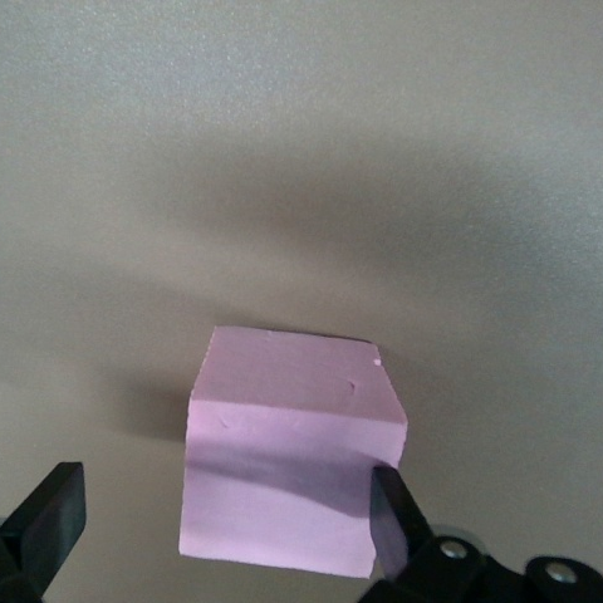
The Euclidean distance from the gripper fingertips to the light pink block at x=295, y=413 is 4.4 centimeters.
